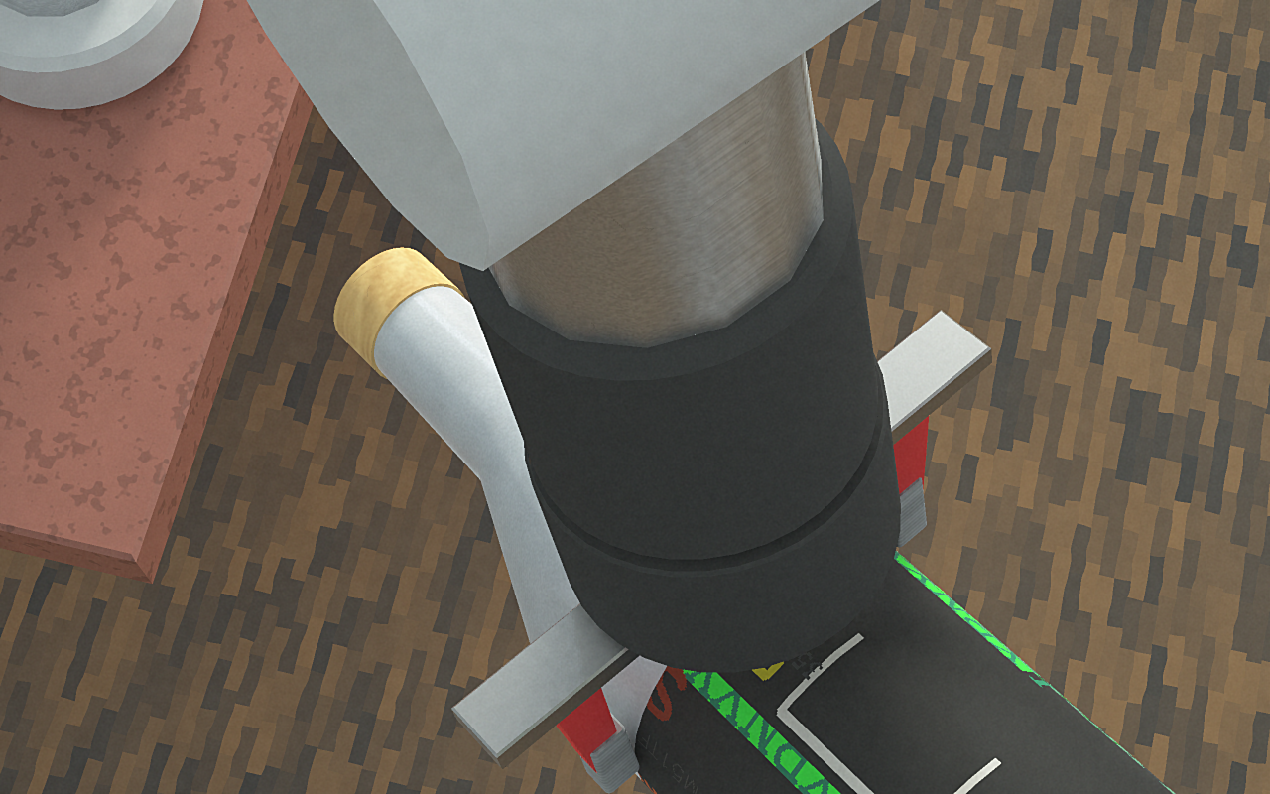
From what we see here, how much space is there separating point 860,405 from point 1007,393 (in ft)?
3.752

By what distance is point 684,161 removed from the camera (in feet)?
0.996

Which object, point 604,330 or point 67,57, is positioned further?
point 67,57

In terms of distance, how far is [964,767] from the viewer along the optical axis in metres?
0.418

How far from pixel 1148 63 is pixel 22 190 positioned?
102.1cm

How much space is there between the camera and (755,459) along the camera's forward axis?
35.9 cm

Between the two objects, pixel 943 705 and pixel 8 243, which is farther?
pixel 8 243

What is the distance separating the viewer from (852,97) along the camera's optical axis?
5.201 ft

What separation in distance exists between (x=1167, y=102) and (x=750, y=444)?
1302 mm

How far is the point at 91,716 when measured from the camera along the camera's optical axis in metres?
1.420

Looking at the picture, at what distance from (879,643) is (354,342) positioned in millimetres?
177

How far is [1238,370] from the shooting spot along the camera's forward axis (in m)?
1.503

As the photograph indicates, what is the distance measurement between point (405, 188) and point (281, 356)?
122.9cm

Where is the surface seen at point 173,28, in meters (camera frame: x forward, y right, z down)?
(0.792, -0.170, -0.136)

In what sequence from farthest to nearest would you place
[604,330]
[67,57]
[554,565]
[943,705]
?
1. [67,57]
2. [554,565]
3. [943,705]
4. [604,330]

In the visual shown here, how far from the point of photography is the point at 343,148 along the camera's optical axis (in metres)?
1.573

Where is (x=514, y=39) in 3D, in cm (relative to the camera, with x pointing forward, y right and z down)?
(26.0, -1.5, -4.3)

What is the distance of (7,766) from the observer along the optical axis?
1.408 meters

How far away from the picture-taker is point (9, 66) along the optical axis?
77.3 centimetres

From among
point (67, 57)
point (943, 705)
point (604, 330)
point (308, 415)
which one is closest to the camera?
point (604, 330)

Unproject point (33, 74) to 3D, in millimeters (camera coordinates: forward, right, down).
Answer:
(775, -217, -116)

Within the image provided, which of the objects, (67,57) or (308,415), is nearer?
(67,57)

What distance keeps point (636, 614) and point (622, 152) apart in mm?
139
